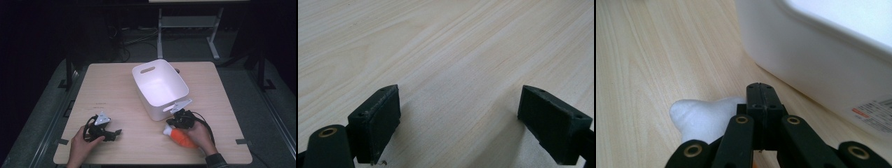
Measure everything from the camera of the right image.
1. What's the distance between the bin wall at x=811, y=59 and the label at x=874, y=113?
5.0 cm
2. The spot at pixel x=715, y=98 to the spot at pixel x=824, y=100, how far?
9.4 cm
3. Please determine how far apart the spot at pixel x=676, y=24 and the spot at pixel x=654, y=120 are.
11.4 cm
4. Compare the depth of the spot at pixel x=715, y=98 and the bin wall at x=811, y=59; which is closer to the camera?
The bin wall at x=811, y=59
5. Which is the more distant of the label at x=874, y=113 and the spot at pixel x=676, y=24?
The spot at pixel x=676, y=24
